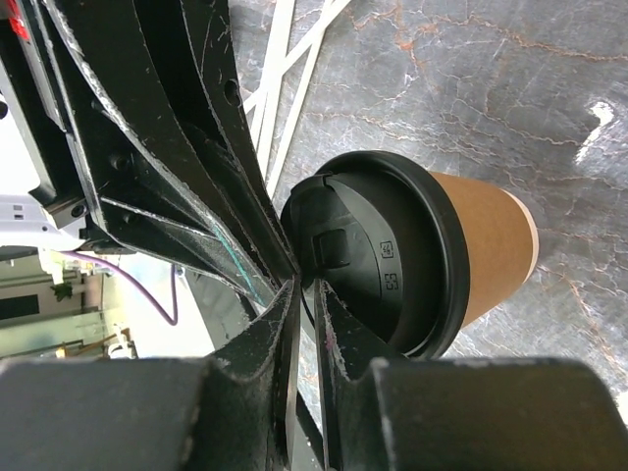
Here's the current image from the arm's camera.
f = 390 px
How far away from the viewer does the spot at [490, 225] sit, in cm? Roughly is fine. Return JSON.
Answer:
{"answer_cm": 14}
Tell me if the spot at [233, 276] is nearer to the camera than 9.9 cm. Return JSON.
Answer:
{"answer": false}
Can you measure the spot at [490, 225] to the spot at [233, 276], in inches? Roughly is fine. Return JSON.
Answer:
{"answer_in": 4}
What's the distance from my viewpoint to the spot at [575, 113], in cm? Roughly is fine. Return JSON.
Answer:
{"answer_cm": 17}
